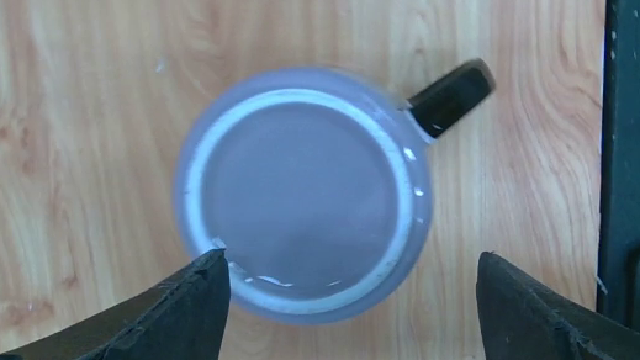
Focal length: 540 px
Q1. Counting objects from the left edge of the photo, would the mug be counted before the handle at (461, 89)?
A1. yes

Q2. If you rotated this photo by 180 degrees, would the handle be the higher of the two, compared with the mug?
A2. no

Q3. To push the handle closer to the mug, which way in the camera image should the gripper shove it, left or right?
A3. left

